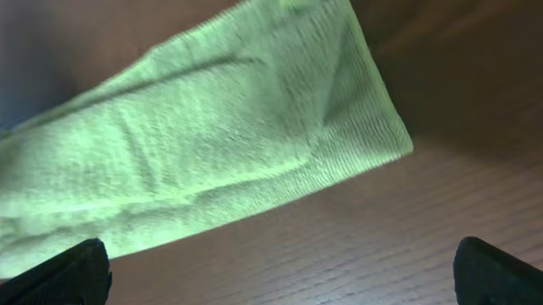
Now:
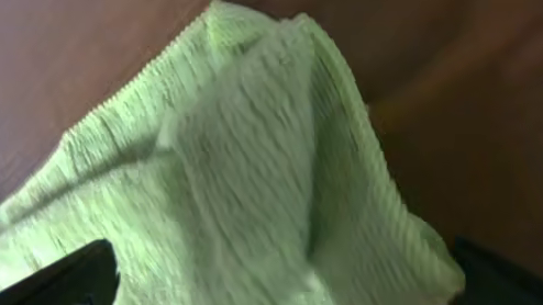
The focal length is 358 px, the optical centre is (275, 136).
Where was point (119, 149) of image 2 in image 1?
[194, 63]
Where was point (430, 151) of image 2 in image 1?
[392, 78]
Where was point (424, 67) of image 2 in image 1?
[395, 34]
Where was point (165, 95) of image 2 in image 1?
[237, 32]
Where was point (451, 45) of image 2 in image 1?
[410, 24]
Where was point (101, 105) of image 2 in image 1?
[179, 37]
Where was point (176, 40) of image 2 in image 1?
[246, 1]
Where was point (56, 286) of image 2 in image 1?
on the gripper
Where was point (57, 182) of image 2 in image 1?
[135, 86]
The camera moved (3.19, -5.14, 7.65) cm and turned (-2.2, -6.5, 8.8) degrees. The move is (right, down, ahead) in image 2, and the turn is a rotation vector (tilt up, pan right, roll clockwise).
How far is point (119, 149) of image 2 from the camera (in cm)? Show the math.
In image 1: (194, 63)
Lens distortion: small
Without the rotation = (194, 63) rotated by (2.2, 6.5, -8.8) degrees = (224, 60)
Disparity in x = 224 - 119 = 105 px
Pixels from centre = 224 - 275 = -51 px
Depth = (focal length · move right - pixels from centre · move ahead) / disparity = (358 · 3.19 - (-51) · 7.65) / 105 = (1142.02 - (-390.15)) / 105 = 1532.17 / 105 = 14.6 cm
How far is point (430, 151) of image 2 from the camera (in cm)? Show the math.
In image 1: (392, 78)
Lens distortion: small
Without the rotation = (392, 78) rotated by (2.2, 6.5, -8.8) degrees = (428, 40)
Disparity in y = 40 - 151 = -111 px
Pixels from centre = 40 - 136 = -96 px
Depth = (focal length · move down - pixels from centre · move ahead) / disparity = (358 · (-5.14) - (-96) · 7.65) / (-111) = (-1840.12 - (-734.4)) / (-111) = -1105.72 / (-111) = 10.0 cm
